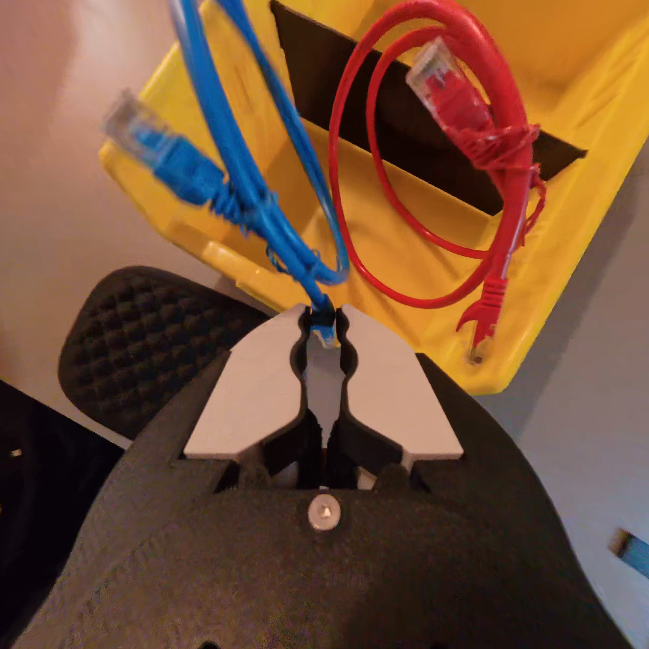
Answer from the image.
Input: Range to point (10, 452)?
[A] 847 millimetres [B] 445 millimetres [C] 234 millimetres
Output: [C] 234 millimetres
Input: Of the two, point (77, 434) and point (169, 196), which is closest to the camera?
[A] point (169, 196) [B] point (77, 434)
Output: [A] point (169, 196)
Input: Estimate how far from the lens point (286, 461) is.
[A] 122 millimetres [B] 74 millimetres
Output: [B] 74 millimetres
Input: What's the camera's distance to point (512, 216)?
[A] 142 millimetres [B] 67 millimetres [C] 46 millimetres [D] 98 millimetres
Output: [D] 98 millimetres
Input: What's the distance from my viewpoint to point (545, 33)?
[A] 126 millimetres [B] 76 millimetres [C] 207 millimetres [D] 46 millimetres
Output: [C] 207 millimetres
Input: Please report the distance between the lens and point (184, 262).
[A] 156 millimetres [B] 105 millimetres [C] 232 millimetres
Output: [C] 232 millimetres
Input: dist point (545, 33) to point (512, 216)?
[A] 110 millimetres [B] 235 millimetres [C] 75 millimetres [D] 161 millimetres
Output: [B] 235 millimetres
